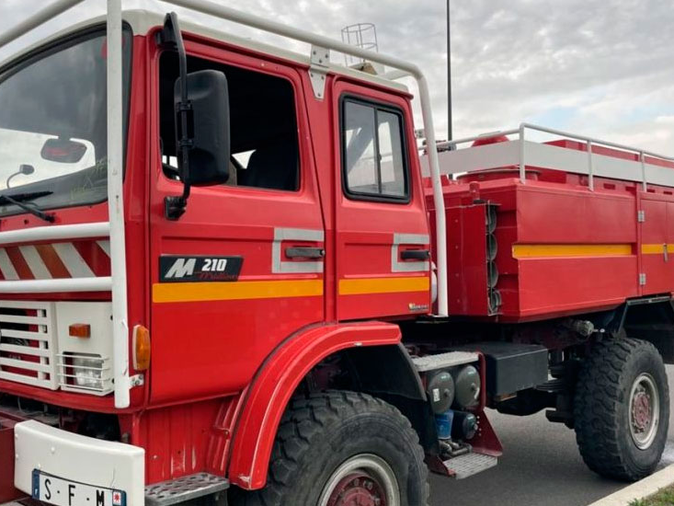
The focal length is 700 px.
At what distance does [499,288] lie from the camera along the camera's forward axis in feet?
14.9

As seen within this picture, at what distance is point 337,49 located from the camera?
11.9ft

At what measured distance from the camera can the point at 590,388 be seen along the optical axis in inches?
213

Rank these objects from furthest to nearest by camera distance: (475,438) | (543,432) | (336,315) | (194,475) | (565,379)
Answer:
(543,432)
(565,379)
(475,438)
(336,315)
(194,475)

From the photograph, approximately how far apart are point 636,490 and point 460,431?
1.30m

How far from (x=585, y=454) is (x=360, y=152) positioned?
3181 millimetres

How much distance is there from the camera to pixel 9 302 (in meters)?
3.02

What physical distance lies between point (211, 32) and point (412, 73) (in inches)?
59.0

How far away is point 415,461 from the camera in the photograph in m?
3.56

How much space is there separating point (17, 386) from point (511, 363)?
2943 millimetres

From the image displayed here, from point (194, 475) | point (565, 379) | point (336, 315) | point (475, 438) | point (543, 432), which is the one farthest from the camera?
point (543, 432)

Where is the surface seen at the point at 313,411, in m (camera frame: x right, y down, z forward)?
(-0.11, 0.72, 3.18)

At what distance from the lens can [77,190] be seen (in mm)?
2834

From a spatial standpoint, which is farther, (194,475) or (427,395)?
(427,395)

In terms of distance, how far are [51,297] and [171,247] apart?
1.87ft

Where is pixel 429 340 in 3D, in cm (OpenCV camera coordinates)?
(64, 61, 487)

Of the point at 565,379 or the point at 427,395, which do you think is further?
the point at 565,379

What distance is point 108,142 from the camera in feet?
8.61

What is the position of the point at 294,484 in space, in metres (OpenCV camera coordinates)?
(-0.18, 0.99, 2.97)

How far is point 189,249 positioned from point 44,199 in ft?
2.33

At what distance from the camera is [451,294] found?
461cm

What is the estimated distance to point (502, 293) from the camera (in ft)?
14.8

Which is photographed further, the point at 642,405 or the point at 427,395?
the point at 642,405
